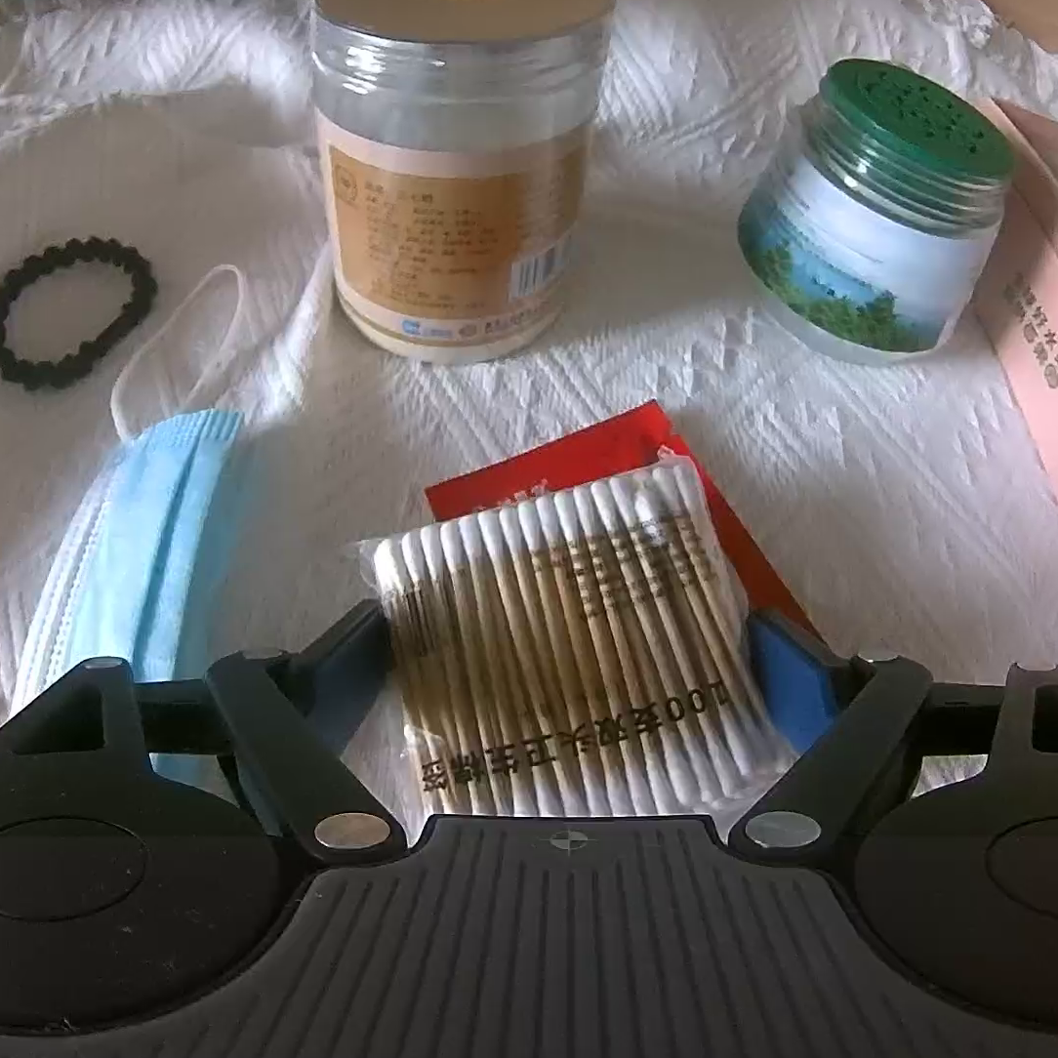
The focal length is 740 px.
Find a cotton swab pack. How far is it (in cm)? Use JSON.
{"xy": [565, 629], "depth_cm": 12.4}
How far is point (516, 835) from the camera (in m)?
0.06
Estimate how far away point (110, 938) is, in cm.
4.2
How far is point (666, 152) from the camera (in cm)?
27.7
